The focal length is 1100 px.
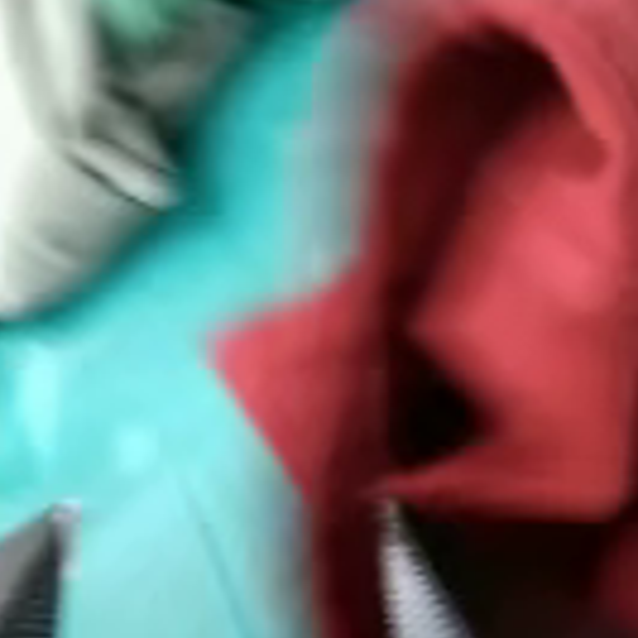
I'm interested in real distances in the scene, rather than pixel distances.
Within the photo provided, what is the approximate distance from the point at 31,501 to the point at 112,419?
0.162ft

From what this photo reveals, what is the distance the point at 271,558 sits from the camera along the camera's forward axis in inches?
13.76

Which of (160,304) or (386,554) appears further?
(160,304)

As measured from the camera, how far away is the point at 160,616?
14.40 inches

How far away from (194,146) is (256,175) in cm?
3.6

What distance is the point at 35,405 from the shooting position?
430 millimetres

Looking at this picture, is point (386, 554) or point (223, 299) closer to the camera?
point (386, 554)

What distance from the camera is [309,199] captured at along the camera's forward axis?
0.387 metres

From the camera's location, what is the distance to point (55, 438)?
1.375 feet

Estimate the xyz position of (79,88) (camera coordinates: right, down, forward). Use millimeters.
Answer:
(-86, -83, 390)

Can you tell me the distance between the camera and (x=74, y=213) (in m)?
0.407

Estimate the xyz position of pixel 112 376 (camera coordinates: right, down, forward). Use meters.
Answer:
(-0.078, 0.022, 0.412)

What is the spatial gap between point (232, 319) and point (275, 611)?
104mm

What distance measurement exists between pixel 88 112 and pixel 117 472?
0.132 meters

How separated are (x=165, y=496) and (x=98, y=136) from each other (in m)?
0.133

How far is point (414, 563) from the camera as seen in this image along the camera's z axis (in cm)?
14.4

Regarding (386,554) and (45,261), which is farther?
(45,261)

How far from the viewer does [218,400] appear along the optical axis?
1.248 feet

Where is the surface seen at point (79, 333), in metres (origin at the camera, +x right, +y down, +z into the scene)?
(-0.095, 0.006, 0.429)

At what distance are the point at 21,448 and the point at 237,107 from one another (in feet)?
0.520

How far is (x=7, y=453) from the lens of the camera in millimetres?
431
